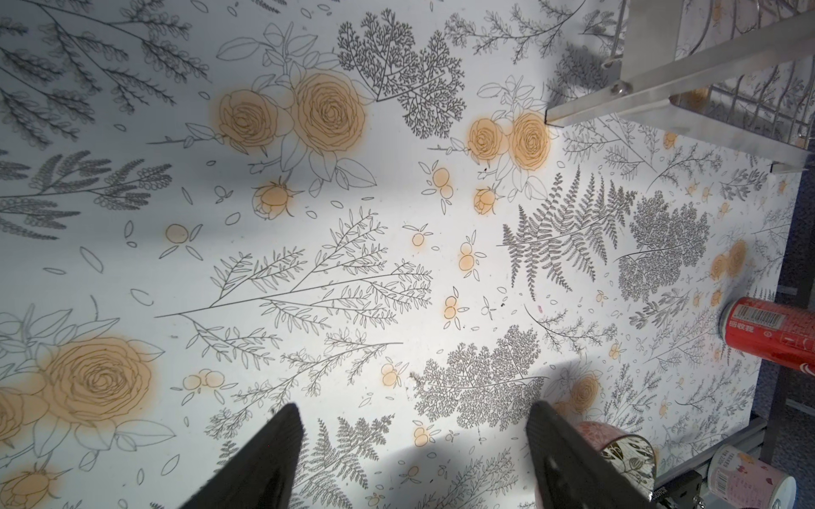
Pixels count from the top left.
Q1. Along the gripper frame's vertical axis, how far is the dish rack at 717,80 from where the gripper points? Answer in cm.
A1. It's 9.6 centimetres up in the gripper's frame.

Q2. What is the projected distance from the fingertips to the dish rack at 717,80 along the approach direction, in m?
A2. Around 0.097 metres to go.

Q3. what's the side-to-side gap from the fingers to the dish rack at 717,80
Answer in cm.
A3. Roughly 14.9 centimetres to the right.

